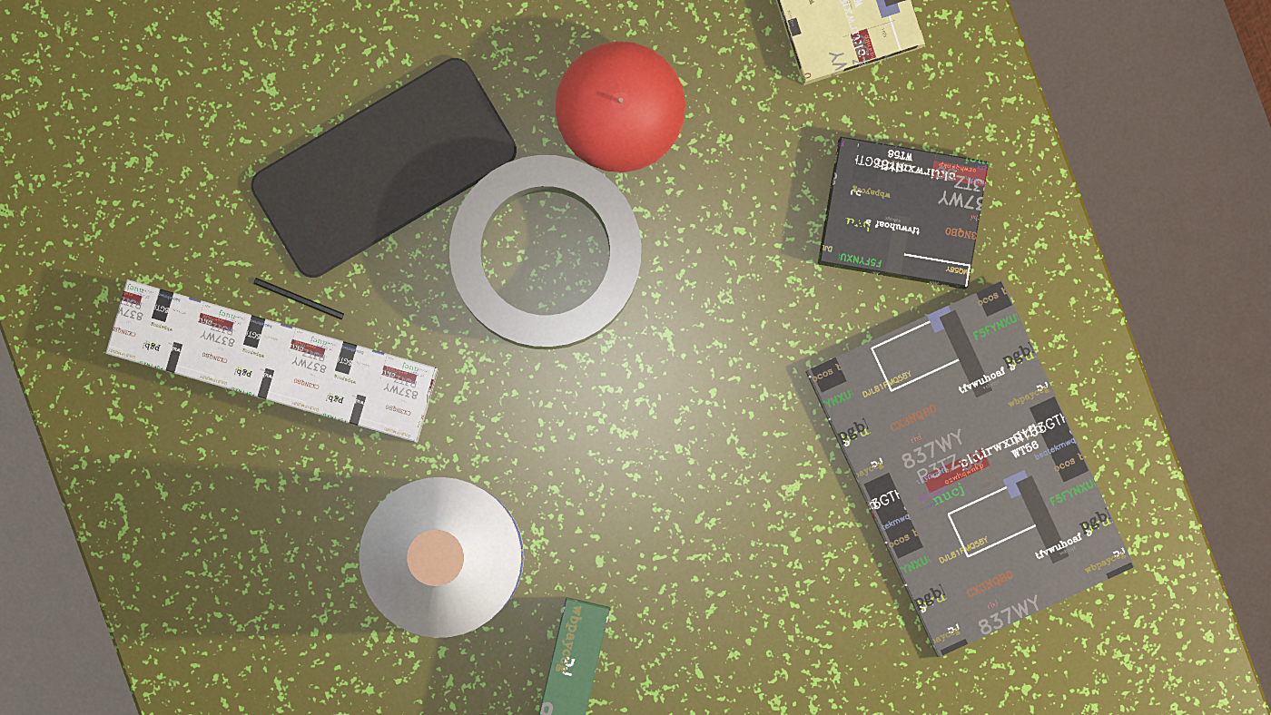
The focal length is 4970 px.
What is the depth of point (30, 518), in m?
3.625
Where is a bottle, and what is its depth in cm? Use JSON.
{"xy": [440, 557], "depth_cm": 264.0}
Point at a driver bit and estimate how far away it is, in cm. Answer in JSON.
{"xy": [299, 298], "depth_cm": 295.1}
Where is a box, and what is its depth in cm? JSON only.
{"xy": [271, 361], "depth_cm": 291.5}
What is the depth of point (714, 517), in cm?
295.3
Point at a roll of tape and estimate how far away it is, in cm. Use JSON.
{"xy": [517, 186], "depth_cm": 291.1}
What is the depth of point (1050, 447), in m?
2.941
